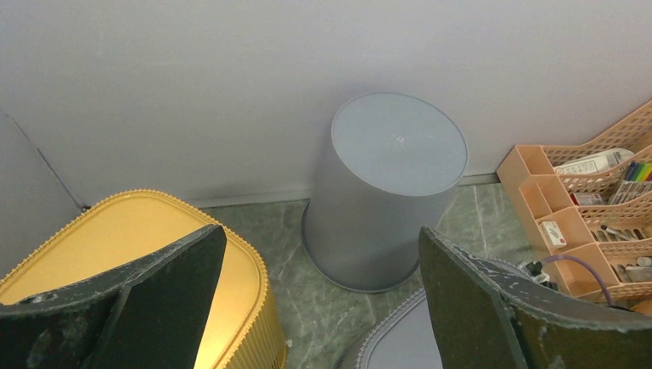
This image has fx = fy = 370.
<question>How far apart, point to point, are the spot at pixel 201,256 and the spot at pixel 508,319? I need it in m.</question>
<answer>I get 0.096 meters.</answer>
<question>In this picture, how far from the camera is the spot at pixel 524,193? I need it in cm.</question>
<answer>Its depth is about 77.4 centimeters.</answer>
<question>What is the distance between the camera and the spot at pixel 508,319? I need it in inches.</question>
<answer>The camera is 2.8 inches from the spot at pixel 508,319.</answer>
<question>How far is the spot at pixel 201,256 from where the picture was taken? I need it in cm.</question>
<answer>The spot at pixel 201,256 sits about 12.6 centimeters away.</answer>
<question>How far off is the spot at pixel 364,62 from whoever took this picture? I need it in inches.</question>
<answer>Somewhere near 21.3 inches.</answer>
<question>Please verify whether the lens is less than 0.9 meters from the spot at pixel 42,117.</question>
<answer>Yes</answer>
